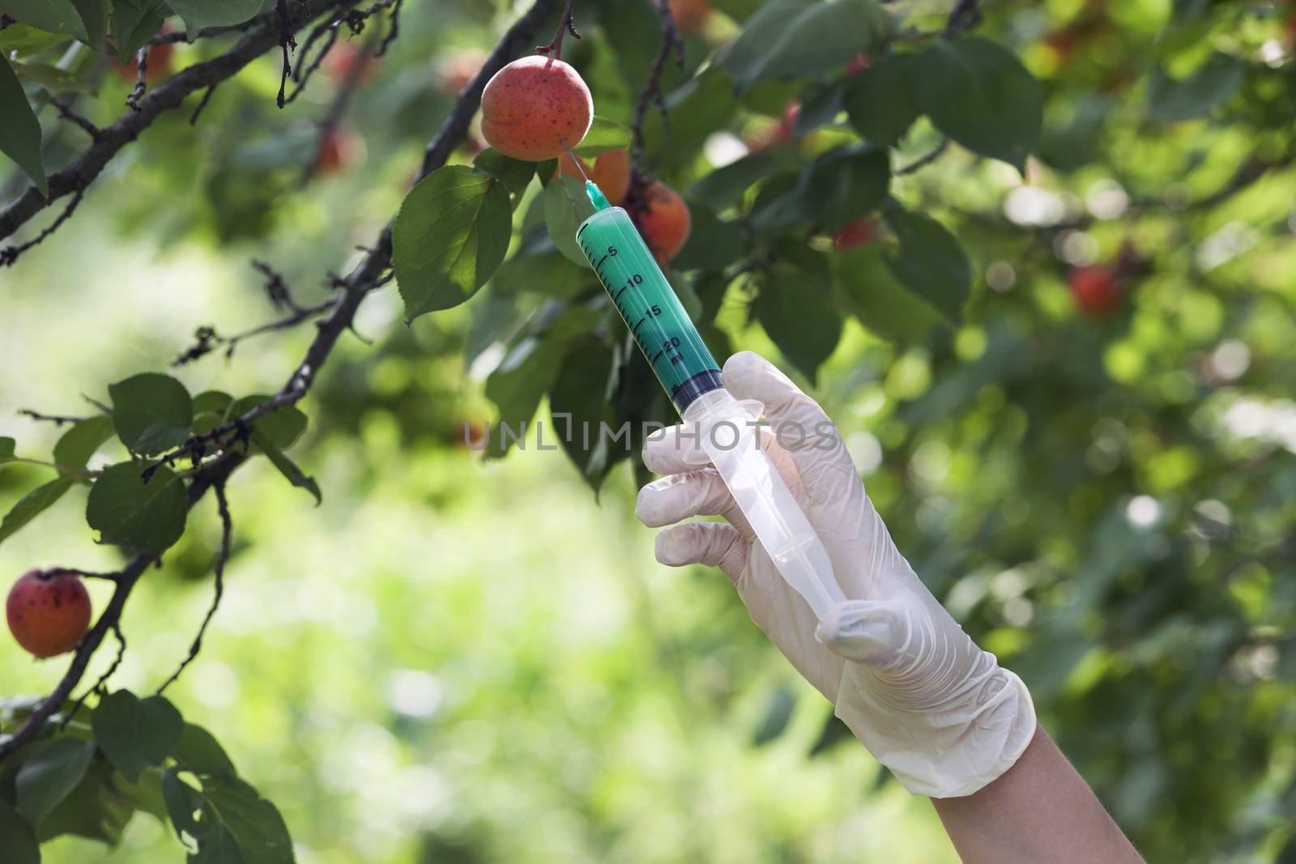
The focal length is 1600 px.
The syringe: less than 1300mm from camera? True or false?
true
Which one is closer up, the spot at pixel 684,122 or the spot at pixel 534,104? Tell me briefly.
The spot at pixel 534,104 is nearer.
If you stretched a string from the syringe located at 705,399 straight to the apricot fruit located at 535,109, how long would it be? Measure in millimeters. Tell me briefly.
They're about 137mm apart.
